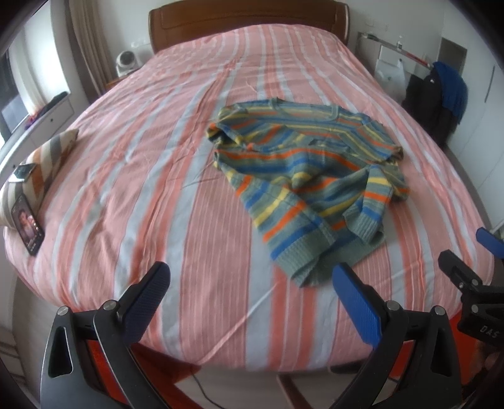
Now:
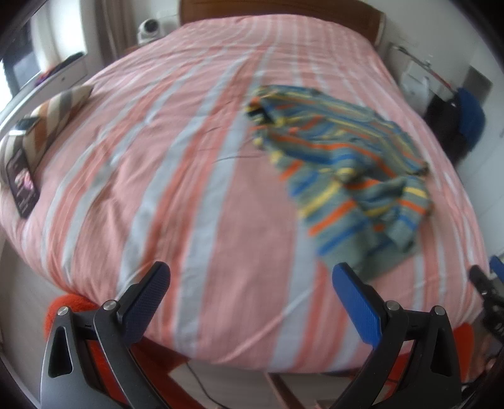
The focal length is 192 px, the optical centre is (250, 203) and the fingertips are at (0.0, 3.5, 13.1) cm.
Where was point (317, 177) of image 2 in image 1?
[267, 188]
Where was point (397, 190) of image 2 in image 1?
[359, 182]
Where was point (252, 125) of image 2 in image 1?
[213, 148]
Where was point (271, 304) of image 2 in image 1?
[236, 306]
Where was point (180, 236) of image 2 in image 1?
[156, 256]
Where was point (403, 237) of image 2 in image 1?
[367, 228]
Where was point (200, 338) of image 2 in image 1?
[182, 341]
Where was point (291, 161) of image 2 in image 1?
[242, 177]
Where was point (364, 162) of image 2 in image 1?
[319, 163]
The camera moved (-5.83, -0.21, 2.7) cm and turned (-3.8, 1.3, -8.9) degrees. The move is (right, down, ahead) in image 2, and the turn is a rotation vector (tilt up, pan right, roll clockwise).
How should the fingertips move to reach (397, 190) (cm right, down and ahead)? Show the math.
Match in image 1: (359, 182)
Lens distortion: too large to triangulate
Depth ≈ 22.0 cm
Right of the camera ≈ 21.4 cm
Down from the camera ≈ -2.0 cm
Offset = (right, down, depth) − fingertips = (21.4, -2.0, 22.0) − (0.0, 3.5, 13.1) = (21.4, -5.5, 8.9) cm
Between the fingers? no
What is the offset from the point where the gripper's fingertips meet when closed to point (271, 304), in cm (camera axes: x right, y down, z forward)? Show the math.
Match in image 1: (236, 306)
Lens distortion: too large to triangulate
Depth ≈ 17.0 cm
Right of the camera ≈ 2.1 cm
Down from the camera ≈ 9.9 cm
Offset = (right, down, depth) − fingertips = (2.1, 9.9, 17.0) − (0.0, 3.5, 13.1) = (2.1, 6.4, 3.9) cm
Between the fingers? no
